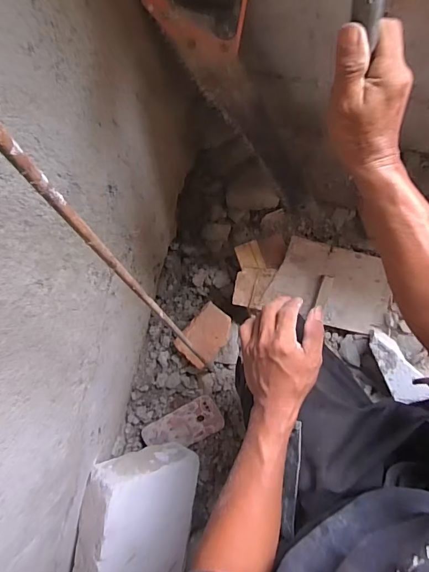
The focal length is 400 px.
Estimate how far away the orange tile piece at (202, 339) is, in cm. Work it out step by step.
Edge pixels: (226, 314), (187, 359)
Physical size parallel to the image plane ≈ 11.3 cm
Size in pixels = sqrt((226 - 187)^2 + (359 - 314)^2) = 60 px
Distance from the camera = focal length * physical size / size in pixels = 400 * 11.3 / 60 = 75.3 cm
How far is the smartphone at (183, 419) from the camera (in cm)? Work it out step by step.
Edge pixels: (145, 445), (218, 407)
Physical size parallel to the image plane ≈ 16.5 cm
Size in pixels = sqrt((218 - 145)^2 + (445 - 407)^2) = 82 px
Distance from the camera = focal length * physical size / size in pixels = 400 * 16.5 / 82 = 80.5 cm
